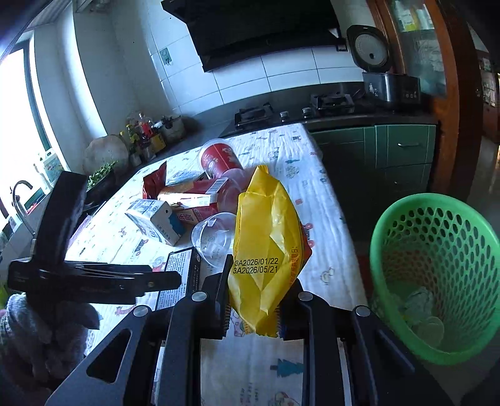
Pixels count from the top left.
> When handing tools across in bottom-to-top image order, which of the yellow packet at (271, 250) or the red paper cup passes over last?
The red paper cup.
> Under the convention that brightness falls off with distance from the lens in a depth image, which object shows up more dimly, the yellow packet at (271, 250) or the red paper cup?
The red paper cup.
